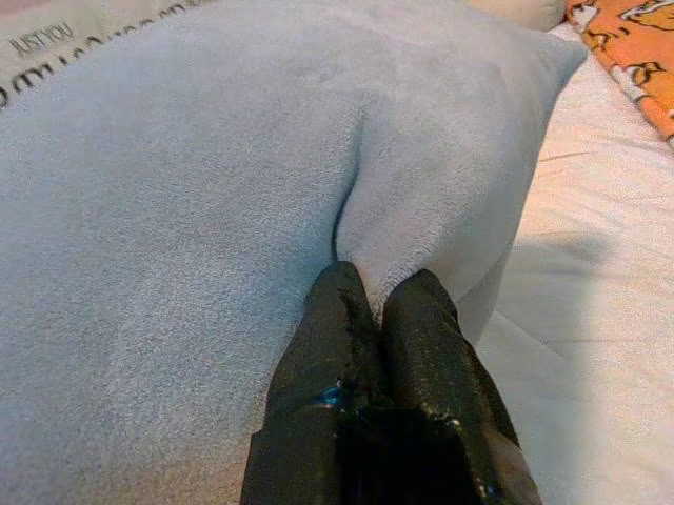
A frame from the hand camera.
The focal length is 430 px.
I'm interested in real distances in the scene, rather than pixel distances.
### How far are pixel 52,357 and pixel 121,316 from each other?
0.013 meters.

### How far is pixel 571,214 away from pixel 364,144?
[A] 0.189 meters
[B] 0.380 meters
B

### How far are pixel 266,69 and pixel 596,226 from each other?
[A] 0.204 meters
[B] 0.377 meters
[C] 0.694 meters
B

### How far does pixel 391,149 lie from the point of view of this shot?
[A] 0.157 meters
[B] 0.111 meters
B

### Checking: how far is pixel 571,214 from my camera right now?
[A] 0.729 meters
[B] 1.272 meters
[C] 2.220 meters
[D] 0.418 meters
D

### Need the camera-distance difference: pixel 596,226 minus pixel 121,316.
[A] 0.310 meters
[B] 0.196 meters
A

### quick q: pixel 266,69 farther from cam than pixel 52,357?
[A] Yes
[B] No
A

